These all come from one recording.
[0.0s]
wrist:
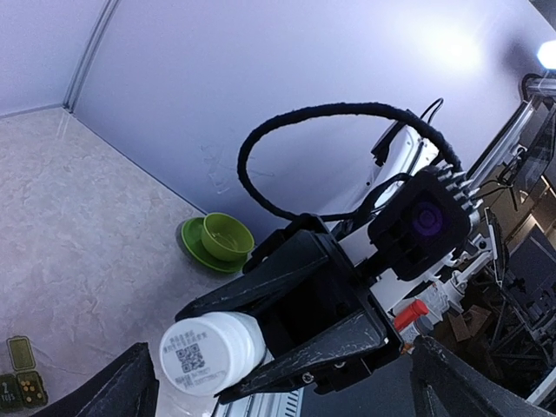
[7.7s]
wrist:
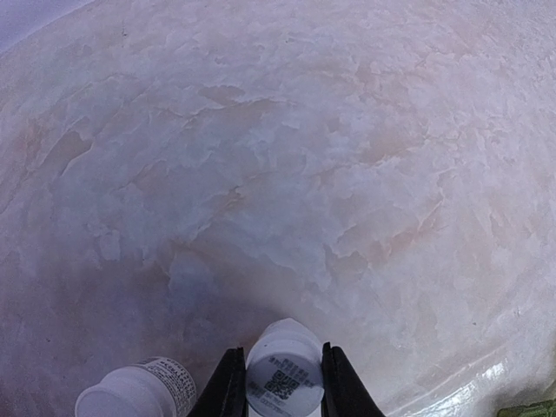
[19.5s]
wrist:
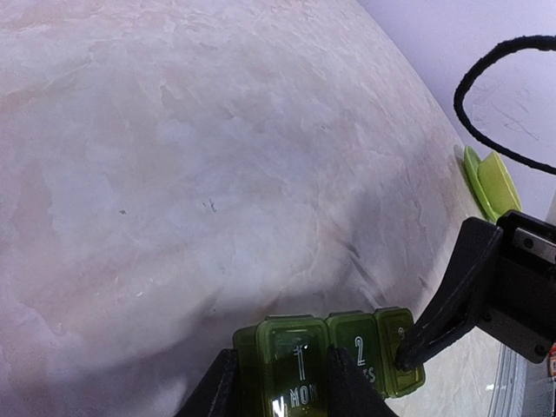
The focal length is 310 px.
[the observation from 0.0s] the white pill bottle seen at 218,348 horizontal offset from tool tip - left 0.019 m
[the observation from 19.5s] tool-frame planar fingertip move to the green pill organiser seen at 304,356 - right 0.007 m / up 0.004 m
